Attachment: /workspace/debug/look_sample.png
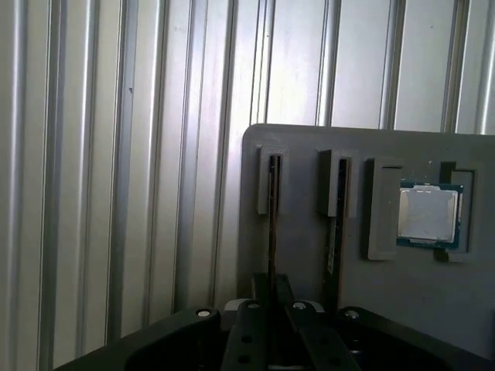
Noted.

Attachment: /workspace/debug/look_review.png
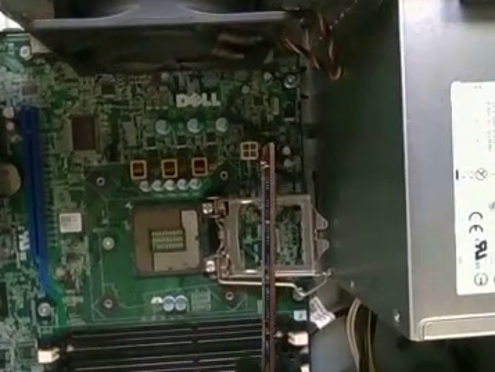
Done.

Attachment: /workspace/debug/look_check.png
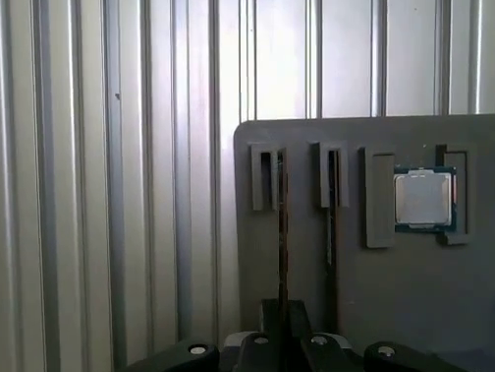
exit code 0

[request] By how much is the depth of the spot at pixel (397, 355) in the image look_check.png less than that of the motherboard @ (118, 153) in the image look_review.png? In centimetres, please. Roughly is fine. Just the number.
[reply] 23
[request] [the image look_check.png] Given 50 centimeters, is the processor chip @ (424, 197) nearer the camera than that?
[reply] Yes.
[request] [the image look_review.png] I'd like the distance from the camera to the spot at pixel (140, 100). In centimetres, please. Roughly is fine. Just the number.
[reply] 33
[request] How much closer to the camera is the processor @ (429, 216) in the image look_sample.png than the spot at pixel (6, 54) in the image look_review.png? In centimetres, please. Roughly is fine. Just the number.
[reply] 15
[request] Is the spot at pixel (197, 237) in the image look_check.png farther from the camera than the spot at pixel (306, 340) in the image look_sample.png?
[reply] Yes.
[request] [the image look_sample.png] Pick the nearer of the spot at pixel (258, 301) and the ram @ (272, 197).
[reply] spot at pixel (258, 301)
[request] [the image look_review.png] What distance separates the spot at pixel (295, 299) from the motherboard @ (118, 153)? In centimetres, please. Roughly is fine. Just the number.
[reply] 14
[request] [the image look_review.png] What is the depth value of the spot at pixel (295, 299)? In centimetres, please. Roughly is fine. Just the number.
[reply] 34
